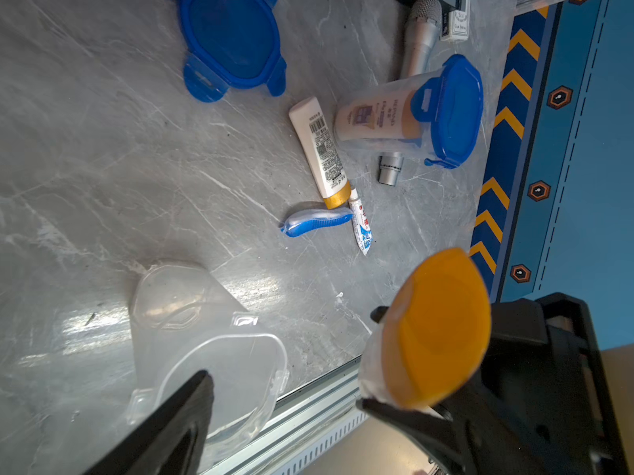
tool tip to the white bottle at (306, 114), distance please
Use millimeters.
247 millimetres
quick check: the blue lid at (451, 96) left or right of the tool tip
right
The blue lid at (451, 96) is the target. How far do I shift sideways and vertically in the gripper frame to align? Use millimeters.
right 101 millimetres; up 84 millimetres
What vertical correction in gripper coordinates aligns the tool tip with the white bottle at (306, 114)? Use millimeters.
up 67 millimetres
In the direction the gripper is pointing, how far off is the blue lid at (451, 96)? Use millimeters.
190 millimetres
